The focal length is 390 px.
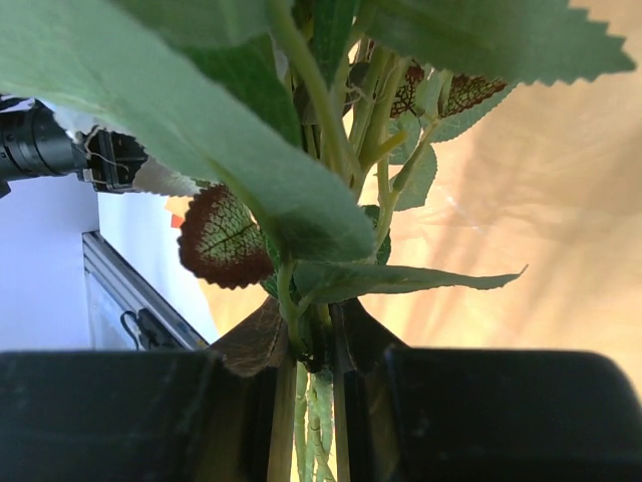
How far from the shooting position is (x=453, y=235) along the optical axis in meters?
0.241

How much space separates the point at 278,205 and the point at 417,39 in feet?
0.127

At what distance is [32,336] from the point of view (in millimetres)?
704

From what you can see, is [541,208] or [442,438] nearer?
[442,438]

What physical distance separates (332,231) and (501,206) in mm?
173

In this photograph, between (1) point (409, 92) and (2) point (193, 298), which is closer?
(1) point (409, 92)

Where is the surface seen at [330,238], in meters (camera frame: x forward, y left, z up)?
(0.080, -0.002, 0.000)

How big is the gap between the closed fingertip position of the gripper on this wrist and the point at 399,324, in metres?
0.153

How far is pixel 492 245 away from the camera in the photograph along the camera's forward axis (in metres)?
0.227

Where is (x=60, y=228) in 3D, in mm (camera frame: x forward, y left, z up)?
(653, 439, 20)

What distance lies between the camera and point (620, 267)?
0.619ft

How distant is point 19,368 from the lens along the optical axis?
33mm

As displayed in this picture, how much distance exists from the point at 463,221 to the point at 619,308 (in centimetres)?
8.8

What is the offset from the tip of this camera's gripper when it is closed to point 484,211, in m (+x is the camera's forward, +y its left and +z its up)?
(0.076, -0.096, 0.035)

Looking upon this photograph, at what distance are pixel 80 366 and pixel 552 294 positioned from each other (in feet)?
0.760

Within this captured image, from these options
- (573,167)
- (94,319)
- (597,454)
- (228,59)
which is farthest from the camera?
(94,319)

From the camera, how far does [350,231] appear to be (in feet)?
0.254

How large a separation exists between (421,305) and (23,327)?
2.409 ft

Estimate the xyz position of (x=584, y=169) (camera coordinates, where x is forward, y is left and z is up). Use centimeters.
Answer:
(18.9, -12.7, 3.5)

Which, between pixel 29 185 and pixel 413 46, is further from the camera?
pixel 29 185

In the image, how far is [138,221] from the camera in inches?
20.79

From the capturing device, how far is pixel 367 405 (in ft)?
0.157

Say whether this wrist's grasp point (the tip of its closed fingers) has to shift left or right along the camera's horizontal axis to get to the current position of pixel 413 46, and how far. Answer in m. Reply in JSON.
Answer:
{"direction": "right", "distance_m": 0.019}

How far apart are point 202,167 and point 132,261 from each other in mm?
570

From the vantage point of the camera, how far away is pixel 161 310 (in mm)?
549

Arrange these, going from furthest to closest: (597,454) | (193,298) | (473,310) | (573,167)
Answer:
(193,298)
(473,310)
(573,167)
(597,454)

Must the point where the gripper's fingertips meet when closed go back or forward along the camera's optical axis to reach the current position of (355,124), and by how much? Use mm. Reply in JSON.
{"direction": "back", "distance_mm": 53}
